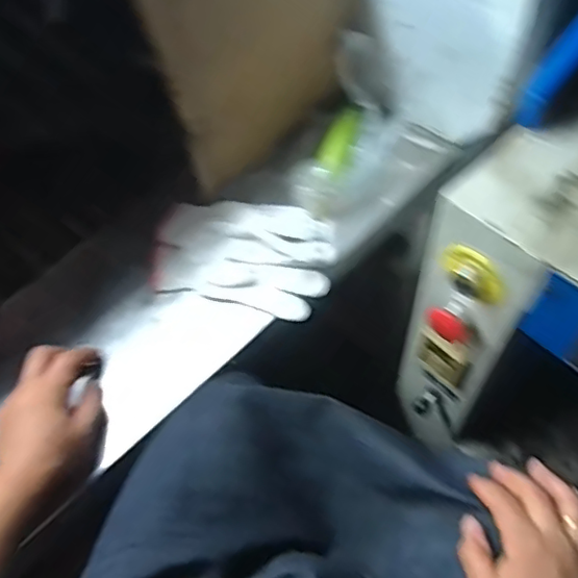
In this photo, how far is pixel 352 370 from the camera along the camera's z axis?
2.441 feet

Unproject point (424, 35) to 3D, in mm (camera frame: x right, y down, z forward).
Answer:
(150, -279, 680)

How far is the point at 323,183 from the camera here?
68.6 cm

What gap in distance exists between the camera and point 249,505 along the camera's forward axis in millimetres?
519

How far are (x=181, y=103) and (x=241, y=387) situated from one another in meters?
0.284

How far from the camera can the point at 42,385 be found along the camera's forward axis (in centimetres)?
54.3

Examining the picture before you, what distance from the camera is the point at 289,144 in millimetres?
752

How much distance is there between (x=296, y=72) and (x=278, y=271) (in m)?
0.218

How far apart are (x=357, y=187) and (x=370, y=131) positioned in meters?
0.067

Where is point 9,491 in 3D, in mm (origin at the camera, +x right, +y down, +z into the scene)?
(-227, 164, 501)

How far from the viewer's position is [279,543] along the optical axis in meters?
0.506

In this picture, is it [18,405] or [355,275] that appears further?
[355,275]

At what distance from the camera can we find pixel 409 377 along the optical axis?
0.719 m

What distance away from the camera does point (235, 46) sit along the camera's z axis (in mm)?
605

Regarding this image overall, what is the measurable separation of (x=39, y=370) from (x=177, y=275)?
0.587ft

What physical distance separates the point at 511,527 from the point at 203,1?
0.509 meters

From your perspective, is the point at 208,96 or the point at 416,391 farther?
the point at 416,391

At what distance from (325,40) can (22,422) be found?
0.493 meters

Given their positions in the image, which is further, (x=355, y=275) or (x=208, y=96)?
(x=355, y=275)

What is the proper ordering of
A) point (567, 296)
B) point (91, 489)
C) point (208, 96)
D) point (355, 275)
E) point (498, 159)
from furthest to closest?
point (355, 275) > point (208, 96) > point (91, 489) > point (498, 159) > point (567, 296)

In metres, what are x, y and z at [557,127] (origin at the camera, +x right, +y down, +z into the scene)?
(0.224, -0.135, 0.513)

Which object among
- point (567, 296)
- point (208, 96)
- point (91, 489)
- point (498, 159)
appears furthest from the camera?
point (208, 96)

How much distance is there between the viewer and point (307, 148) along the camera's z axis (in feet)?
2.473
